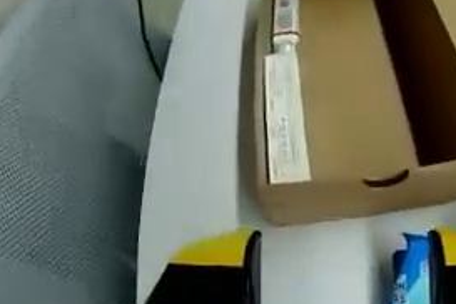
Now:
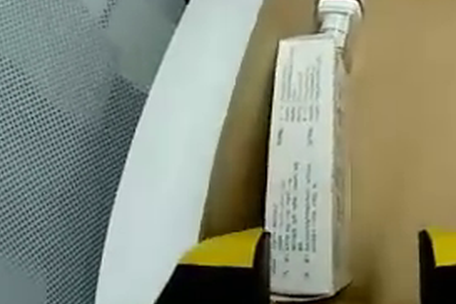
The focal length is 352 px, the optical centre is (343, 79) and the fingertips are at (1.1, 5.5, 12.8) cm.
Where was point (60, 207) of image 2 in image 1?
[84, 223]
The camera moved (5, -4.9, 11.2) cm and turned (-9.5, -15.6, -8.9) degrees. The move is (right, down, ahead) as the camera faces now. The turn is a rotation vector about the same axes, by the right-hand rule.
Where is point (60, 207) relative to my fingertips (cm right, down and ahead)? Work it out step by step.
Match in image 1: (84, 223)
Lens distortion: too large to triangulate
Estimated depth ≈ 19.1 cm
Right of the camera ≈ -21.6 cm
Down from the camera ≈ 9.9 cm
Offset = (right, down, depth) - fingertips = (-21.6, 9.9, 19.1) - (1.1, 5.5, 12.8) = (-22.7, 4.4, 6.3) cm
Is that point where the fingertips would close? no
